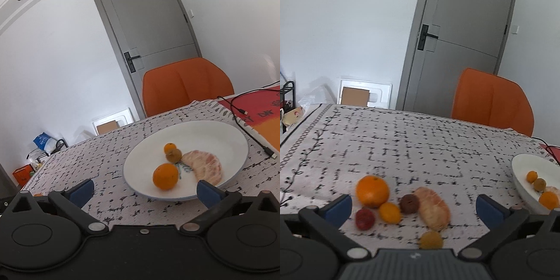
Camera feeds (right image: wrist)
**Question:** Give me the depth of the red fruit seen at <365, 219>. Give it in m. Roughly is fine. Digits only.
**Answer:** 0.20

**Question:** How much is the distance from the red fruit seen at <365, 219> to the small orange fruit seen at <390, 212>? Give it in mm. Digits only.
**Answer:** 31

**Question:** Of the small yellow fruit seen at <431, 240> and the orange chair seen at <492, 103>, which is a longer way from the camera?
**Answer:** orange chair

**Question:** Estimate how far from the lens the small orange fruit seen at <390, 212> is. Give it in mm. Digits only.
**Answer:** 218

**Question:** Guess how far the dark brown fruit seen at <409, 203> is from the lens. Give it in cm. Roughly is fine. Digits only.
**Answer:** 24

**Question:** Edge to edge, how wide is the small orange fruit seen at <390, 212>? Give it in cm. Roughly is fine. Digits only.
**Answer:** 3

